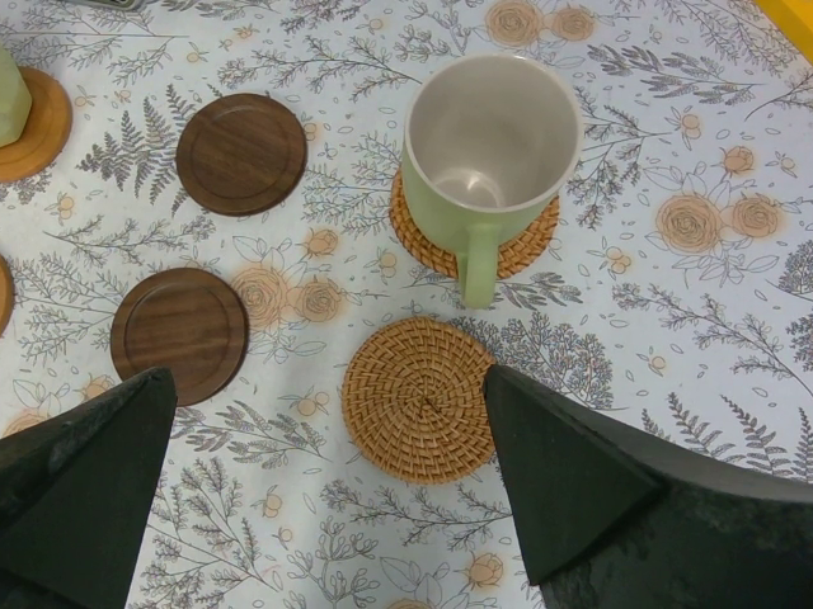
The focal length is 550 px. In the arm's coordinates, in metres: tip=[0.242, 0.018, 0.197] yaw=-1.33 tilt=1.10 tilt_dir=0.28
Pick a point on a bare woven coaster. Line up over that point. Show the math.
Bare woven coaster: at (414, 409)
Where the gripper would land: (358, 411)
Error right in the picture ≈ 0.033 m
Error up in the picture ≈ 0.001 m
Picture right, in the arm's axes = (cos(yaw), sin(yaw)) = (cos(-1.33), sin(-1.33)) = (0.238, -0.971)
Picture up, in the arm's axes = (-sin(yaw), cos(yaw)) = (0.971, 0.238)
Move = error right · picture right + error up · picture up = 0.033 · (0.238, -0.971) + 0.001 · (0.971, 0.238) = (0.009, -0.032) m
New position = tip + move = (0.242, 0.018) + (0.009, -0.032) = (0.251, -0.014) m
Distance to move = √(0.009² + (-0.032)²) = 0.033 m
Lined up already (within 0.02 m)? 0.033 ≥ 0.02, so no
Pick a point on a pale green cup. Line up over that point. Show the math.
Pale green cup: at (493, 123)
Where the gripper would land: (358, 411)
Error right in the picture ≈ 0.079 m
Error up in the picture ≈ 0.151 m
Picture right, in the arm's axes = (cos(yaw), sin(yaw)) = (cos(-1.33), sin(-1.33)) = (0.238, -0.971)
Picture up, in the arm's axes = (-sin(yaw), cos(yaw)) = (0.971, 0.238)
Move = error right · picture right + error up · picture up = 0.079 · (0.238, -0.971) + 0.151 · (0.971, 0.238) = (0.165, -0.041) m
New position = tip + move = (0.242, 0.018) + (0.165, -0.041) = (0.407, -0.023) m
Distance to move = √(0.165² + (-0.041)²) = 0.170 m
Lined up already (within 0.02 m)? 0.170 ≥ 0.02, so no
